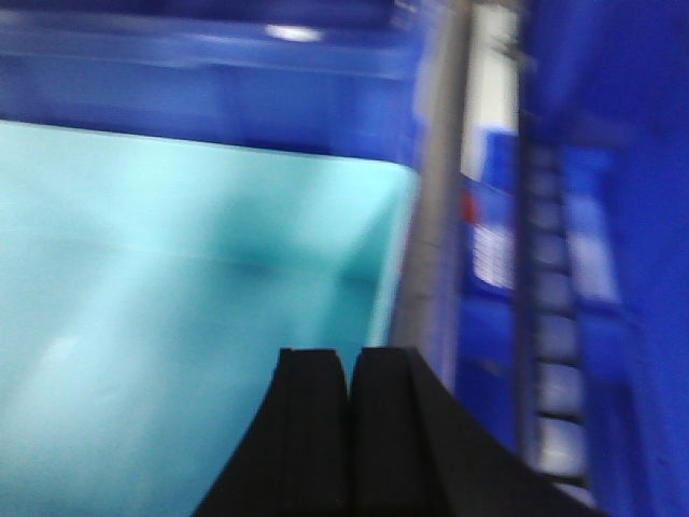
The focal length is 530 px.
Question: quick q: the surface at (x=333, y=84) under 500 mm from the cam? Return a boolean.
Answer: True

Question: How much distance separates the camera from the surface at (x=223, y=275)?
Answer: ~356 mm

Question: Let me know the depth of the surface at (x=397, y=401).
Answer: ~97 mm

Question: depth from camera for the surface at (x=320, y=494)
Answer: ~73 mm

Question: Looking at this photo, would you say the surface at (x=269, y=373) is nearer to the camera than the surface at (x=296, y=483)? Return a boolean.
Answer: False

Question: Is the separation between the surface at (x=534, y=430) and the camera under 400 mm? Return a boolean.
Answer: True

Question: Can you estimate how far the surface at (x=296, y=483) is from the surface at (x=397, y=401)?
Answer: ~28 mm

